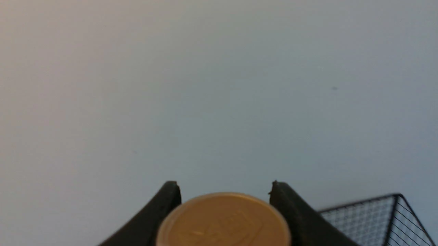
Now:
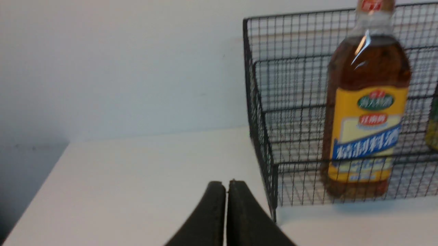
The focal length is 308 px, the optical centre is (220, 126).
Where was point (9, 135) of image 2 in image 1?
out of view
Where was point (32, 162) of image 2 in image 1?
out of view
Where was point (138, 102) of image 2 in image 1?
out of view
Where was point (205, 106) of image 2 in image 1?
out of view
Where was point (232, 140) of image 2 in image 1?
out of view
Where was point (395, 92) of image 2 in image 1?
out of view
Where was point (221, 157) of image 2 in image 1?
out of view
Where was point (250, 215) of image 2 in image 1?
on the gripper
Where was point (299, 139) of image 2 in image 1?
out of view
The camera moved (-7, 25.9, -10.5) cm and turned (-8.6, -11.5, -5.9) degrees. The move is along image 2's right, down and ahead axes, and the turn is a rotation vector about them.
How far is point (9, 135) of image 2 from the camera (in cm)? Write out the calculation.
In image 1: out of view, so can't triangulate
Estimated depth: about 62.5 cm
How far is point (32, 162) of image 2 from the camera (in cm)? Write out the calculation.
In image 1: out of view, so can't triangulate
Estimated depth: about 66.3 cm
